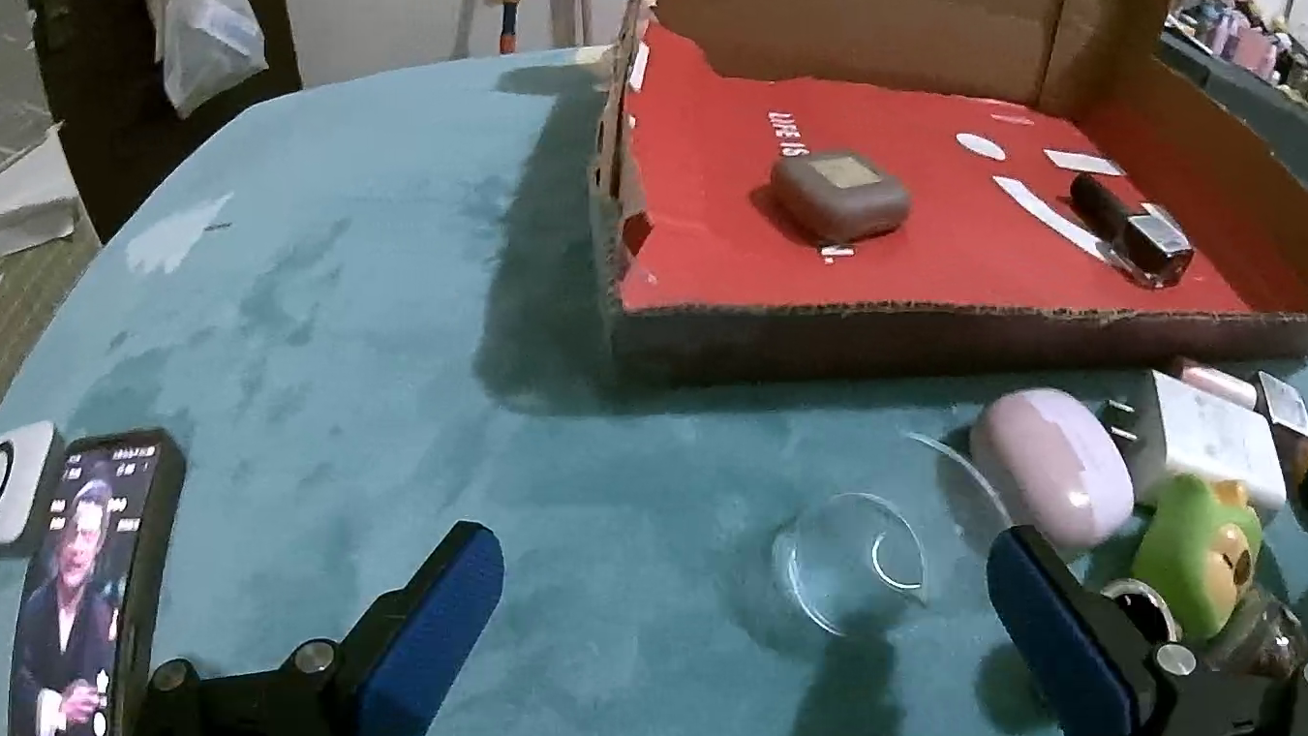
1. distance camera the red-lined cardboard box at (942,323)
(Unit: cm) Number only.
15.2
2. Given the green-yellow toy at (1199,551) and the brown case at (840,195), return the one closer to the camera.
green-yellow toy
3. which is nearer, the dark bottle at (1136,227) or the white charger at (1213,435)
white charger
4. Depth estimate for the pink case at (1053,464), please. (Unit: cm) Number only.
13.9
